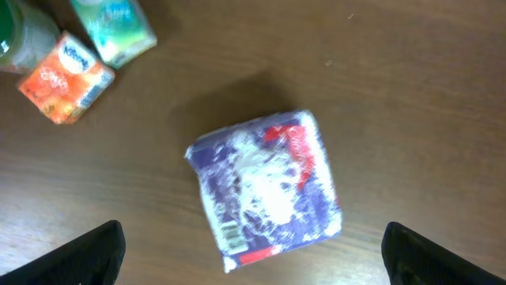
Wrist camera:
### Is the statement 'the mint-green packet at x=113, y=18 is to the right of the gripper, as the camera sees it' false or true? Format: JSON
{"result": "false"}

### If only the left half of the picture were blacked out, would the mint-green packet at x=113, y=18 be mostly blacked out too? Format: JSON
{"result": "yes"}

